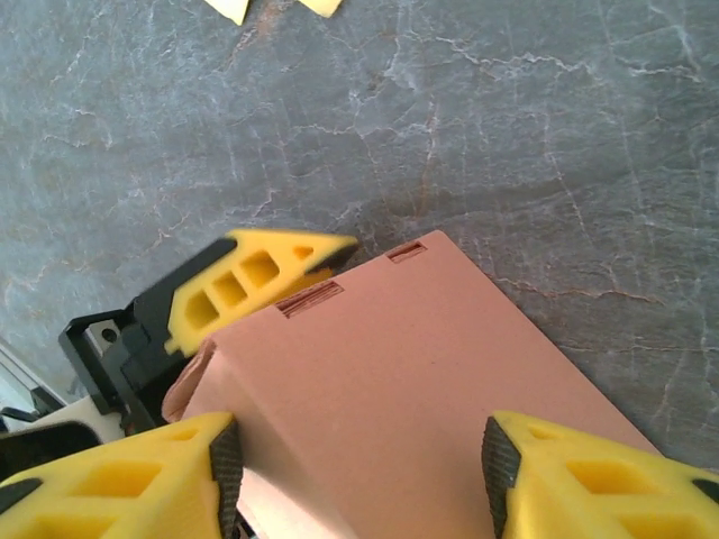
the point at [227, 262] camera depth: 14.0 centimeters
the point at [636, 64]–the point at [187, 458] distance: 13.8 centimeters
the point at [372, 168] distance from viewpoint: 17.1 centimeters
